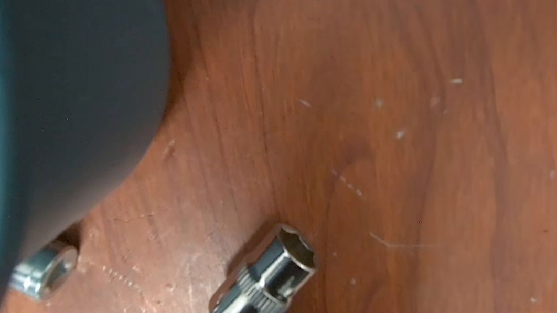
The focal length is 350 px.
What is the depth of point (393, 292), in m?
0.100
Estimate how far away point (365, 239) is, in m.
0.097
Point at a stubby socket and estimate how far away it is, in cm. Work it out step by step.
Location: (249, 302)
Edges: (239, 265), (286, 310)
Span in pixels = √((286 - 239)² + (310 - 265)²) = 65 px
Real span ≈ 1.6 cm
Depth = focal length × real span / span in pixels = 350 × 1.6 / 65 = 8.6 cm
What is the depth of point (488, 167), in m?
0.090
